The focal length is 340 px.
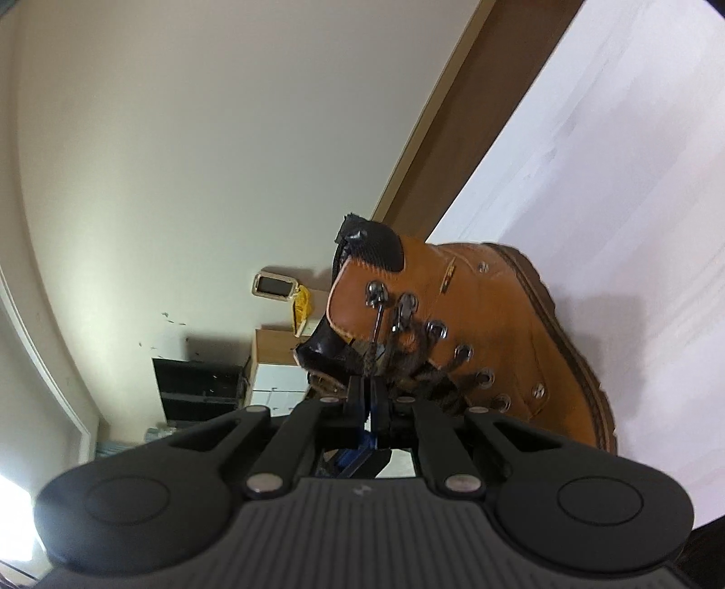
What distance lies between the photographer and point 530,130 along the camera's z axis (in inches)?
10.02

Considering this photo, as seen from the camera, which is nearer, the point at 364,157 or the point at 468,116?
the point at 468,116

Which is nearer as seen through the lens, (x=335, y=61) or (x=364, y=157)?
(x=335, y=61)

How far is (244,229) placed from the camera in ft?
5.91

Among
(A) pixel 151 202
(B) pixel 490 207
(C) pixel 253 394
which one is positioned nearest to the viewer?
(B) pixel 490 207

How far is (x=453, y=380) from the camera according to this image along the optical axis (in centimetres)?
15.0

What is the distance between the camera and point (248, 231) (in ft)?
5.96

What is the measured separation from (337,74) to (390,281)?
5.067 ft

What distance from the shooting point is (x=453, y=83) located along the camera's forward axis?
4.463 ft

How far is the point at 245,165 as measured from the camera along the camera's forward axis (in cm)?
151.3

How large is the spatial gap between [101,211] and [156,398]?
2173 mm

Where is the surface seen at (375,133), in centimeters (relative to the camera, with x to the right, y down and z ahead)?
(4.6, -89.7, 155.1)

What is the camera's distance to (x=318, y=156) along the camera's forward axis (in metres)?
1.58

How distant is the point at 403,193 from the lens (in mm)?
1759

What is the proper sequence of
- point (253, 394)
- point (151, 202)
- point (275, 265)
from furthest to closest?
1. point (253, 394)
2. point (275, 265)
3. point (151, 202)

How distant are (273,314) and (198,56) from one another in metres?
1.77

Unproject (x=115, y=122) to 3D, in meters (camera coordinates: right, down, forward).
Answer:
(-1.197, -0.891, 1.077)

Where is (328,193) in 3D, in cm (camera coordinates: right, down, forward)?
(-21.0, -64.1, 177.3)

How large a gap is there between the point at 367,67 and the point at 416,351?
5.207 feet

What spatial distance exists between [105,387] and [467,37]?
3.94 m

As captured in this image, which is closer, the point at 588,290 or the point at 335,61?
the point at 588,290

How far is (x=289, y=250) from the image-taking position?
2008 millimetres

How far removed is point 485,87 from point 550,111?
1.25 metres
